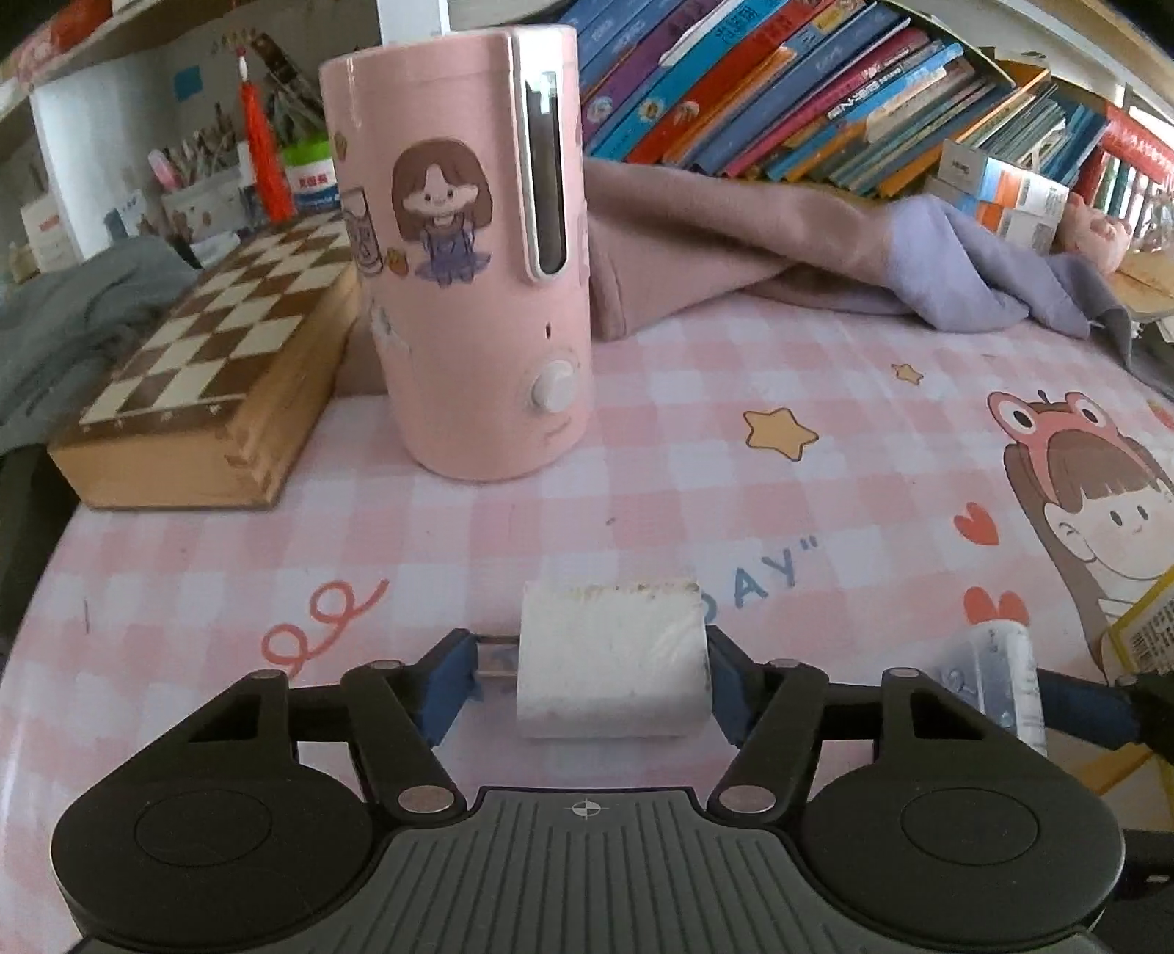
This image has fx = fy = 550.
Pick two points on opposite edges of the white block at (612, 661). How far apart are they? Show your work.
Physical size: about 4.1 cm
Endpoints: (611, 584), (614, 739)
Apparent size = sqrt((614 - 611)^2 + (739 - 584)^2) = 155 px
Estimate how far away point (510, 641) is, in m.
0.15
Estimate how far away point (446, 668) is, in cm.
11.4
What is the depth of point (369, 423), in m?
0.24
